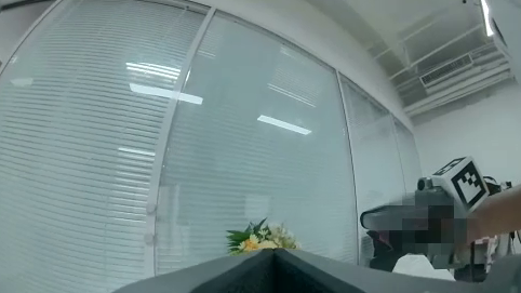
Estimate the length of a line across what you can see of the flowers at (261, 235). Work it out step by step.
Real size ~ 18.9 cm
Edges: (228, 239), (287, 233)
Size in pixels = sqrt((287 - 228)**2 + (239 - 233)**2) = 59 px
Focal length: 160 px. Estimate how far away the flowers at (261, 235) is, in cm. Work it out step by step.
Depth = focal length * real size / size in pixels = 160 * 18.9 / 59 = 51.3 cm
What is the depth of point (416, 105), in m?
2.152
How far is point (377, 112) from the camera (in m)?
1.543
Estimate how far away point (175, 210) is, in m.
0.495
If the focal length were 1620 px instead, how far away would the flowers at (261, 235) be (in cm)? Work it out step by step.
Depth = focal length * real size / size in pixels = 1620 * 18.9 / 59 = 518.9 cm
